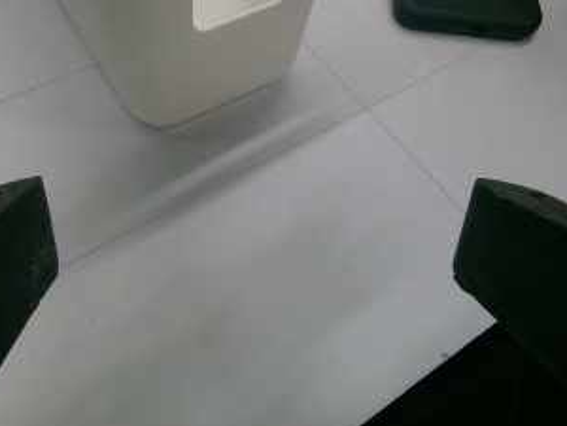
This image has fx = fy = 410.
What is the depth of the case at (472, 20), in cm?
21.3
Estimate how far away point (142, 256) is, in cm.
16.6
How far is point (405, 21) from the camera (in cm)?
22.6
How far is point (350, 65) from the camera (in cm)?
21.5
